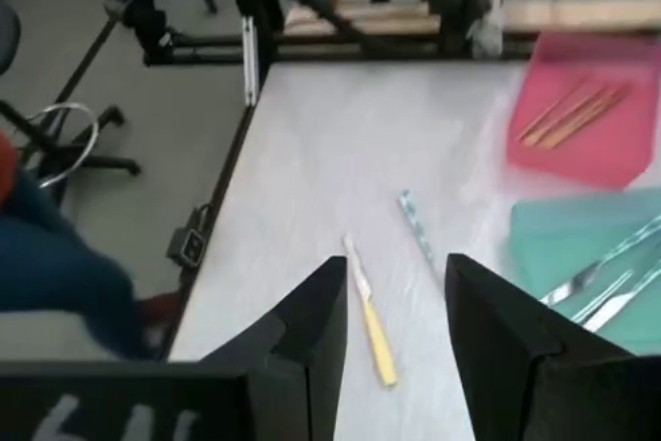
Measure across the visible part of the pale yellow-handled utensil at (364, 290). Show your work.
Real span ≈ 20.7 cm
Edge pixels: (350, 237), (390, 385)
Span in pixels = √((390 - 350)² + (385 - 237)²) = 153 px
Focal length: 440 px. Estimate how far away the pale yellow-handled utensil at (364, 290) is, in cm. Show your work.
Depth = focal length × real span / span in pixels = 440 × 20.7 / 153 = 59.5 cm
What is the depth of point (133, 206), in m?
1.719
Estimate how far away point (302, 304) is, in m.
0.077
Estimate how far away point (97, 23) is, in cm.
244.3
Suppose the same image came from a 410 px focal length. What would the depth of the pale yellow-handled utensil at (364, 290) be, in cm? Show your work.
Depth = focal length × real span / span in pixels = 410 × 20.7 / 153 = 55.5 cm
